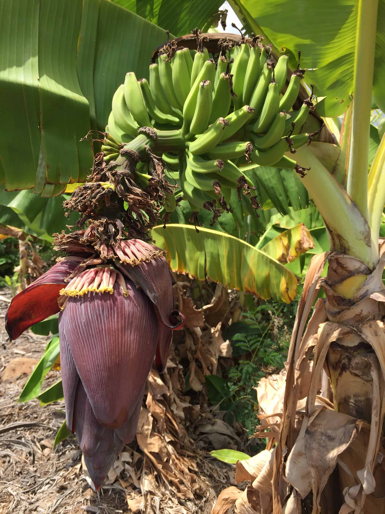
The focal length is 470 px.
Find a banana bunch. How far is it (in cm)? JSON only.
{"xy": [211, 120], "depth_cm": 77.8}
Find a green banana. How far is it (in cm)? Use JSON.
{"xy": [194, 92], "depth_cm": 74.7}
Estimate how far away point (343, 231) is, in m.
0.983
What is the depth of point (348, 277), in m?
0.980
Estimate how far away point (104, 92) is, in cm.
110.2
